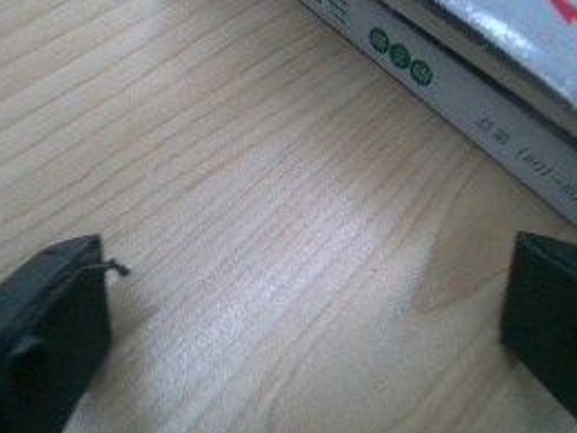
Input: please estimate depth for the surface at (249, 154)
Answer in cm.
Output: ~12.6 centimeters
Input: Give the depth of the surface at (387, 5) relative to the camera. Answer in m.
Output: ~0.122 meters
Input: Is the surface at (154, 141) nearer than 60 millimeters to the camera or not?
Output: no
